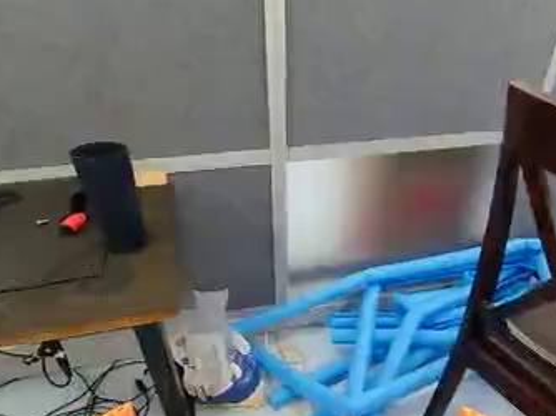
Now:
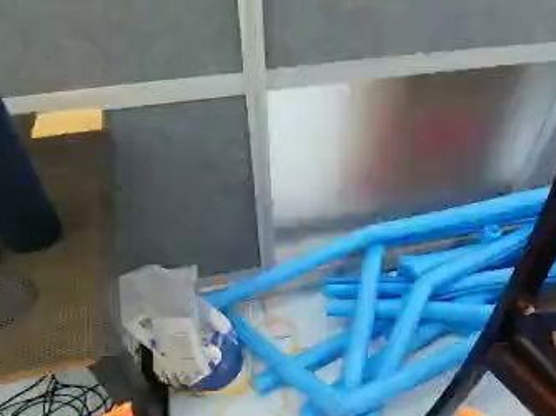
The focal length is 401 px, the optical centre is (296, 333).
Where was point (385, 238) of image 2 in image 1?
[381, 279]
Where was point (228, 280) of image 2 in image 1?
[249, 313]
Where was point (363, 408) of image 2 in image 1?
[366, 408]
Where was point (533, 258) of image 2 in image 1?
[487, 265]
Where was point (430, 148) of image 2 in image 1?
[414, 208]
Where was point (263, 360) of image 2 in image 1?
[278, 379]
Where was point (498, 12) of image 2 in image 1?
[458, 109]
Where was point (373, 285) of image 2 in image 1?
[372, 315]
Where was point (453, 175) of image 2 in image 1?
[435, 230]
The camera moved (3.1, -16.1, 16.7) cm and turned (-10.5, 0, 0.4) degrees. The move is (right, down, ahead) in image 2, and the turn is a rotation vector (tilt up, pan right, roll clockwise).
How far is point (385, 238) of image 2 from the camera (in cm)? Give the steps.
In image 1: (381, 279)
Lens distortion: small
With the camera's turn undone = (381, 279) rotated by (10.5, 0, -0.4) degrees = (384, 201)
Parallax in y = 201 - 238 = -37 px
Pixels from centre = 201 - 333 = -132 px
Depth = (focal length * move down - pixels from centre * move ahead) / parallax = (401 * (-16.1) - (-132) * 16.7) / (-37) = (-6456.1 - (-2204.4)) / (-37) = -4251.7 / (-37) = 114.9 cm
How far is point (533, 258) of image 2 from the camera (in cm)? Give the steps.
In image 1: (487, 265)
Lens distortion: small
With the camera's turn undone = (487, 265) rotated by (10.5, 0, -0.4) degrees = (496, 185)
Parallax in y = 185 - 258 = -73 px
Pixels from centre = 185 - 333 = -148 px
Depth = (focal length * move down - pixels from centre * move ahead) / parallax = (401 * (-16.1) - (-148) * 16.7) / (-73) = (-6456.1 - (-2471.6)) / (-73) = -3984.5 / (-73) = 54.6 cm
